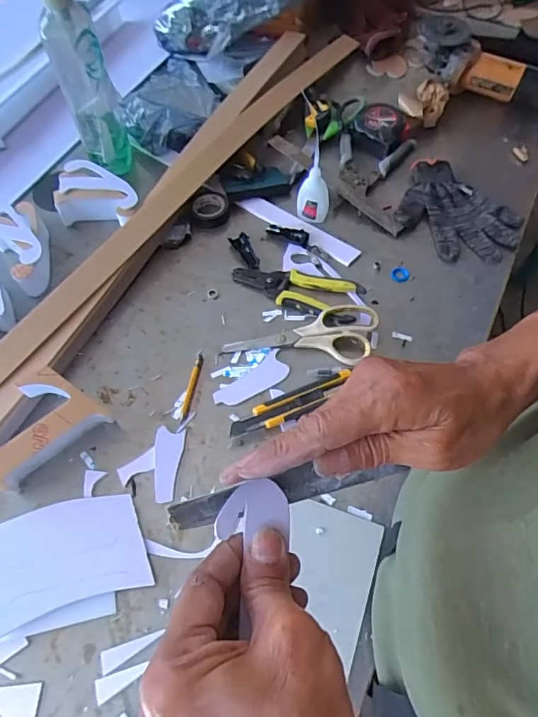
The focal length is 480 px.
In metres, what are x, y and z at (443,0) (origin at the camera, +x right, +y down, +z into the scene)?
(0.360, -0.740, 0.981)

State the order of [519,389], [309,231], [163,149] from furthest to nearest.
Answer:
[163,149], [309,231], [519,389]

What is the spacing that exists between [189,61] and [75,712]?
0.994 meters

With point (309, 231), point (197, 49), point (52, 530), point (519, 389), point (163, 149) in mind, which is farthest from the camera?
point (197, 49)

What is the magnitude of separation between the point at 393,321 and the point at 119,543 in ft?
1.324

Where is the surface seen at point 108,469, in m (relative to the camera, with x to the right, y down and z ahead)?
(-0.173, 0.120, 0.513)

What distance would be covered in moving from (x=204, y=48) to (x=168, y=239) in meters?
0.470

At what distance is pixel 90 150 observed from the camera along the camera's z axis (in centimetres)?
70.2

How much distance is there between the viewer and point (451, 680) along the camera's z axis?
0.861 feet

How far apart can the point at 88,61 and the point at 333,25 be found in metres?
0.569

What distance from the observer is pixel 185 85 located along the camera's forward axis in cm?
82.0

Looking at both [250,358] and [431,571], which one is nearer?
[431,571]

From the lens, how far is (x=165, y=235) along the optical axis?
67.2cm

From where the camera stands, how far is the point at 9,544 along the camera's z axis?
0.458 metres

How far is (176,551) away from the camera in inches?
18.39

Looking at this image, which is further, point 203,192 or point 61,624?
point 203,192

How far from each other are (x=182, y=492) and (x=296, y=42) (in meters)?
0.790

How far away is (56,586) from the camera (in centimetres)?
44.1

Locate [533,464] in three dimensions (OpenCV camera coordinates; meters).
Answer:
(0.151, 0.061, 0.271)

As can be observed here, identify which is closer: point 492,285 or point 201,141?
point 492,285

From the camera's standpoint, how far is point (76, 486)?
504 mm

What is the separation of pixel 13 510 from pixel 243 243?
43.1cm

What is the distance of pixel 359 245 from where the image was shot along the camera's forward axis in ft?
2.205
